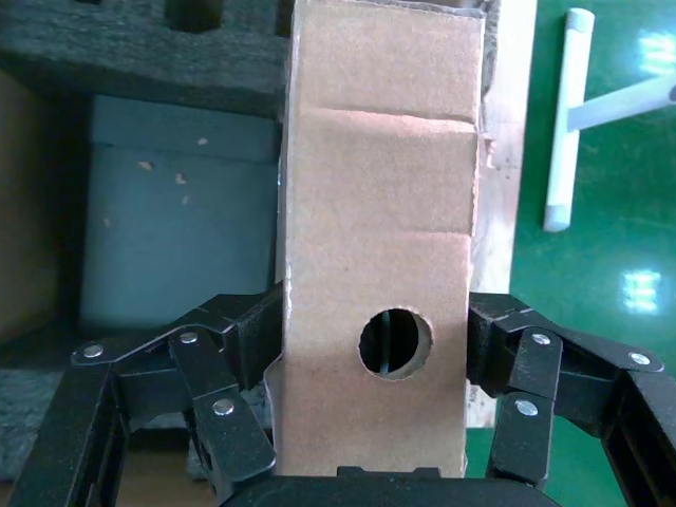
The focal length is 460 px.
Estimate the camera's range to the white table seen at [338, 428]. I don't see the white table anywhere in the frame.
How far does the box seen at [376, 191] lie from the point of view of this shot? The camera is separated from the box seen at [376, 191] by 4.9 inches.
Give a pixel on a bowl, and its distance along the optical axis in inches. I don't see the bowl anywhere in the frame.
